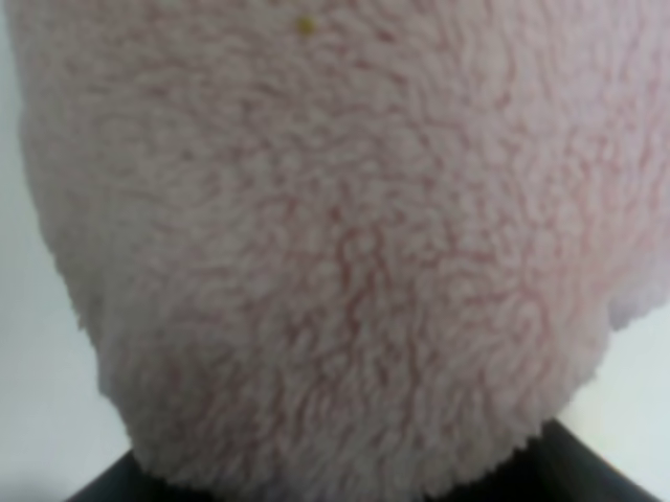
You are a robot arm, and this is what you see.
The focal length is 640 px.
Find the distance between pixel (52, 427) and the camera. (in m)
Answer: ~0.208 metres
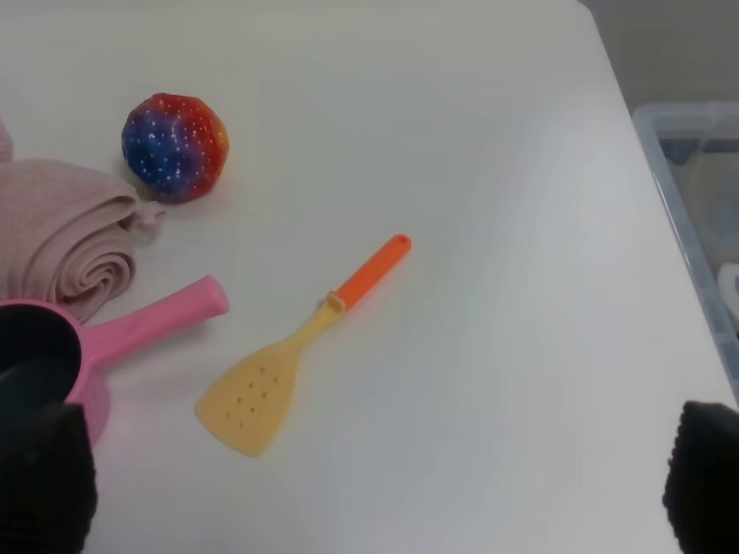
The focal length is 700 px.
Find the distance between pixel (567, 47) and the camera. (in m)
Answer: ~0.610 metres
